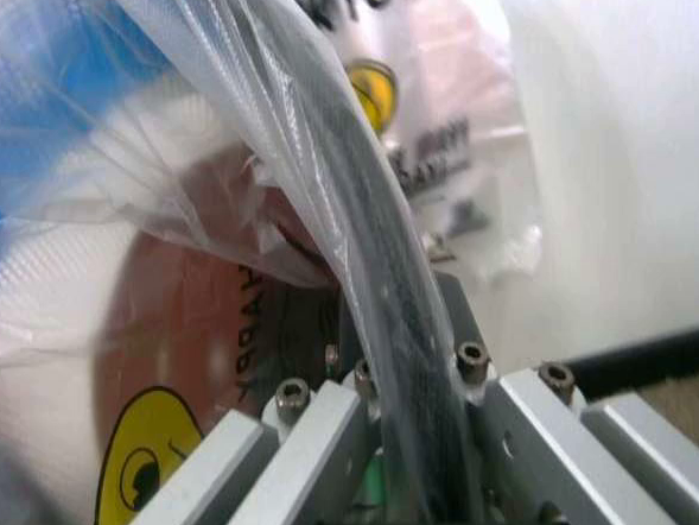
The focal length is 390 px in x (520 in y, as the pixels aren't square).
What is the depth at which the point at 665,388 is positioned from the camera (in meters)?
0.45

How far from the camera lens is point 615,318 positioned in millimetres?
446

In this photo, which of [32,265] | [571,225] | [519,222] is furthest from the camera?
[571,225]

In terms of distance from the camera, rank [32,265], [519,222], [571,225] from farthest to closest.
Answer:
1. [571,225]
2. [519,222]
3. [32,265]

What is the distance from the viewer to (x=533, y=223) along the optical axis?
0.35 metres

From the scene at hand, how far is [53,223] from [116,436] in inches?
2.99

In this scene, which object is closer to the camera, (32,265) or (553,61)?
(32,265)

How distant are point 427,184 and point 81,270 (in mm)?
308

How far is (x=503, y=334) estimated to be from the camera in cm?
47.7

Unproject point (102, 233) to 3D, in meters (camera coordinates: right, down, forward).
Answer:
(-0.111, -0.010, 0.172)

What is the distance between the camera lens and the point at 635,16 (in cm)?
35.0

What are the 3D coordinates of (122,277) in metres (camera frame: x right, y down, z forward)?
(-0.104, 0.005, 0.175)

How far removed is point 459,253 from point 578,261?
0.468 ft

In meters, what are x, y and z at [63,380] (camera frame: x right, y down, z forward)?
(-0.125, 0.039, 0.167)

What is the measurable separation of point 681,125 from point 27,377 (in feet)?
1.72

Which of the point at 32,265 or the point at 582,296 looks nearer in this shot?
the point at 32,265

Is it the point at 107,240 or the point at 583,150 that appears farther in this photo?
the point at 583,150

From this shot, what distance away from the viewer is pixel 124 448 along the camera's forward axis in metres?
0.17

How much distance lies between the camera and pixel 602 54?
0.36 metres

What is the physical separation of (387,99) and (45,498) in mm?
335

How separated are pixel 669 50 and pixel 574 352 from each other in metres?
0.26

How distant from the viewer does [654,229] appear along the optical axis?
1.339 ft

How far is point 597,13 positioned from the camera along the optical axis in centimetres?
35.4
